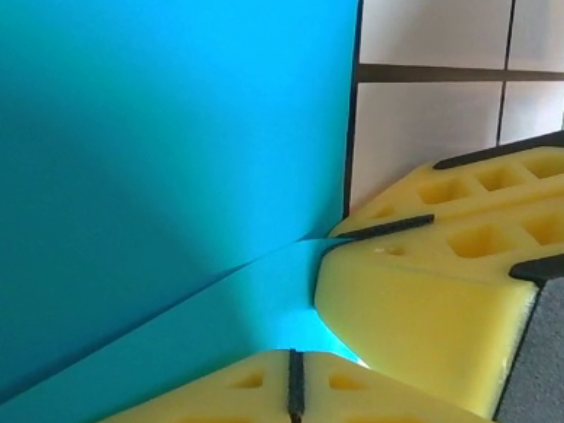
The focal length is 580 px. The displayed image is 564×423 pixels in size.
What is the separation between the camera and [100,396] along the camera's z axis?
0.077 m

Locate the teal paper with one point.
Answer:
(89, 80)

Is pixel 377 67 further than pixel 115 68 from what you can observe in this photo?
Yes

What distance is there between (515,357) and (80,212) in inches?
2.76

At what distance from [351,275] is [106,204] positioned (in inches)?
1.98

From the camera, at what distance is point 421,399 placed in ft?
0.248

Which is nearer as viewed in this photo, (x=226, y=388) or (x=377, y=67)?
(x=226, y=388)

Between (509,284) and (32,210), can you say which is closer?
(32,210)

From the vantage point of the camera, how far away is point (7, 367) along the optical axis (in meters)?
0.068

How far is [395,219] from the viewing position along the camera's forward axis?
0.380 feet

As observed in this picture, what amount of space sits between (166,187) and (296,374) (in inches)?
1.26

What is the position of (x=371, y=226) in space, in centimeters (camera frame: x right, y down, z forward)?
(1.8, 0.3, 11.4)

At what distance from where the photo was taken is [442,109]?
0.155 meters

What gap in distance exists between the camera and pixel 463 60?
0.523 feet

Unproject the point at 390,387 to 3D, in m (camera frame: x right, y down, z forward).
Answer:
(0.015, 0.024, 0.079)

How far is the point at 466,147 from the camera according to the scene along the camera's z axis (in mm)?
174

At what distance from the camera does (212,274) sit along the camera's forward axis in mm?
92

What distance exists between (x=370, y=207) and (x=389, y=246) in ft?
0.058
